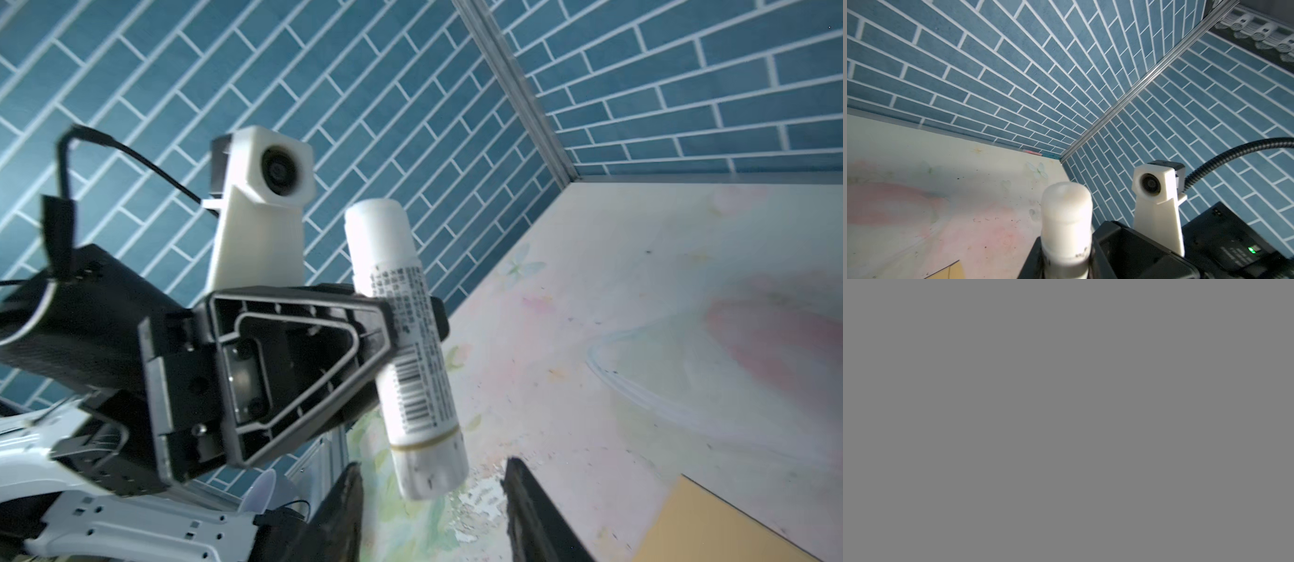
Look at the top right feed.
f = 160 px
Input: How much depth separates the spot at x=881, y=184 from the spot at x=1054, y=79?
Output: 225 mm.
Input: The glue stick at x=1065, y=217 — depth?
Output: 63 mm.
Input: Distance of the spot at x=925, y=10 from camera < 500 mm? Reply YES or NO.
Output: YES.
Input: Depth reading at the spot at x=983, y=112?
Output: 491 mm.
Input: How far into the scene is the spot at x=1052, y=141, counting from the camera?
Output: 774 mm.
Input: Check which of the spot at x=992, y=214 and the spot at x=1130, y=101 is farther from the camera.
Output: The spot at x=1130, y=101.
